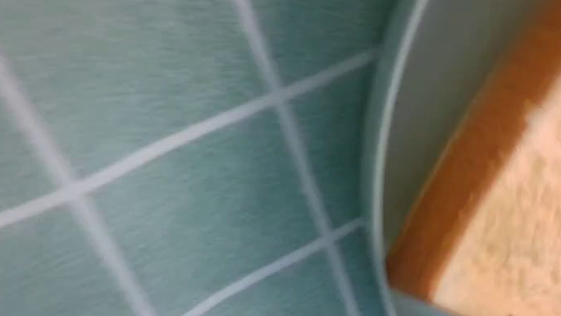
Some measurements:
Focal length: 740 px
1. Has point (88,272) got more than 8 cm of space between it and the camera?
Yes.
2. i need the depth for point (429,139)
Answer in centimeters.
16.9 cm.
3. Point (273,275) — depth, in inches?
6.8 in.
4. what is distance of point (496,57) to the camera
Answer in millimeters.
170 mm.
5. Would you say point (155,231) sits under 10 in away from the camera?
Yes.
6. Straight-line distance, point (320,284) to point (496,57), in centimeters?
6.9 cm.
